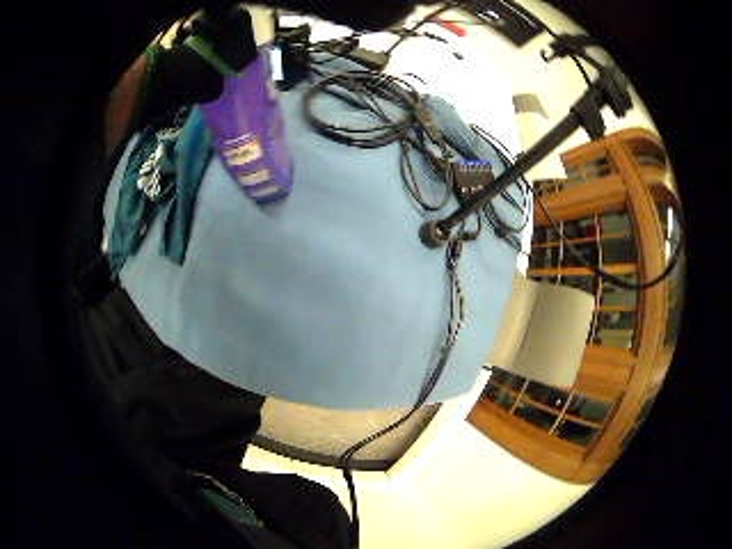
In terms of distance to the camera, between point (x=323, y=277) and point (x=456, y=380) the larger belongs to point (x=456, y=380).
Depth-wise, of point (x=239, y=264) and point (x=252, y=133), the nearer is point (x=252, y=133).
distance from point (x=323, y=277) to point (x=298, y=193) is roughly 9 centimeters
Point (x=456, y=319) is at a depth of 21 centimeters.
